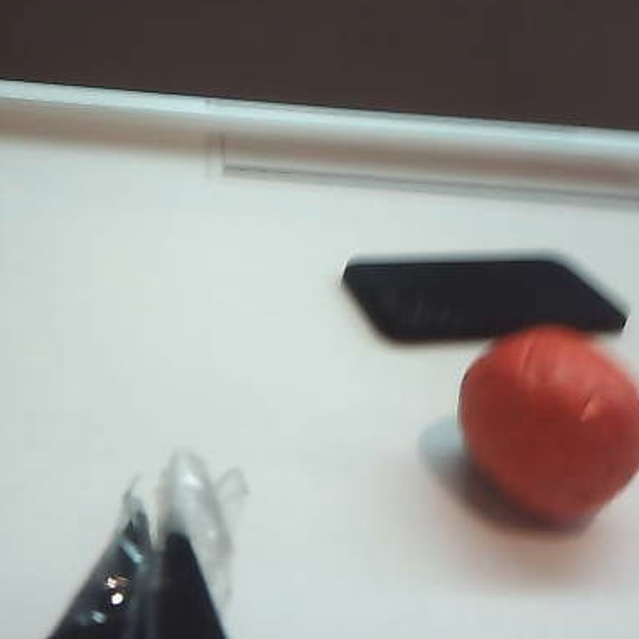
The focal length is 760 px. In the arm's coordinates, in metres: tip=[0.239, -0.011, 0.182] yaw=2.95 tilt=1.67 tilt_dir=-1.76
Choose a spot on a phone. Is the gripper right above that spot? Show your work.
Phone: pixel (432, 300)
Where the gripper would land: below the image
Error right in the image: about 0.144 m
Error up in the image: about 0.339 m
Image right, in the arm's axes = (cos(yaw), sin(yaw)) = (cos(2.95), sin(2.95)) = (-0.982, 0.190)
Image up, in the arm's axes = (-sin(yaw), cos(yaw)) = (-0.190, -0.982)
Move = error right * image right + error up * image up = 0.144 * (-0.982, 0.190) + 0.339 * (-0.190, -0.982) = (-0.206, -0.306) m
Target = tip + move = (0.239, -0.011) + (-0.206, -0.306) = (0.033, -0.317) m
Distance to move = sqrt((-0.206)^2 + (-0.306)^2) = 0.369 m
Lined up (within 0.02 m)? 0.369 >= 0.02, so no
